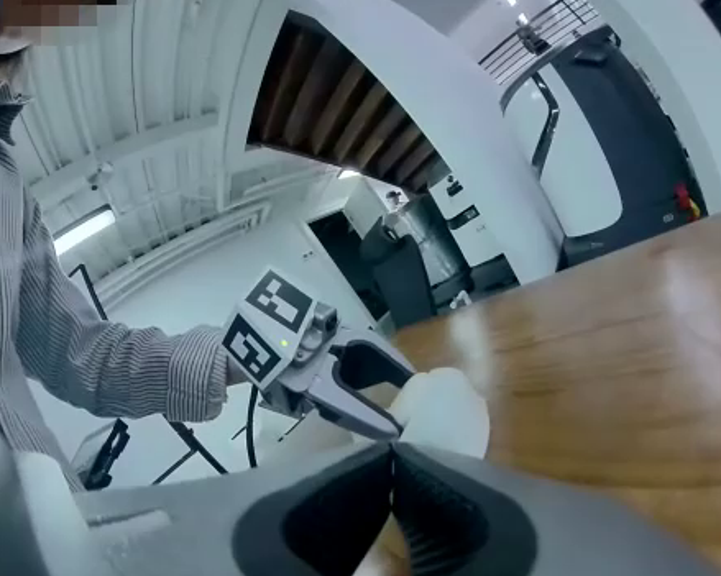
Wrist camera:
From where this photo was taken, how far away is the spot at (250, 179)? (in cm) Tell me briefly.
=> The spot at (250, 179) is at a depth of 282.0 cm.
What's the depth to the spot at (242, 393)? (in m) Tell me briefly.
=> The spot at (242, 393) appears at a camera distance of 2.565 m.
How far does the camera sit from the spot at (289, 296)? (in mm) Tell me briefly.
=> The spot at (289, 296) lies at roughly 223 mm from the camera.
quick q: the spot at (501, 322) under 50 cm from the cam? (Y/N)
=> Y
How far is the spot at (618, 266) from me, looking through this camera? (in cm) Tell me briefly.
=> The depth of the spot at (618, 266) is 26.4 cm.
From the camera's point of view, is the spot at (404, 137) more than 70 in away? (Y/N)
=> Y
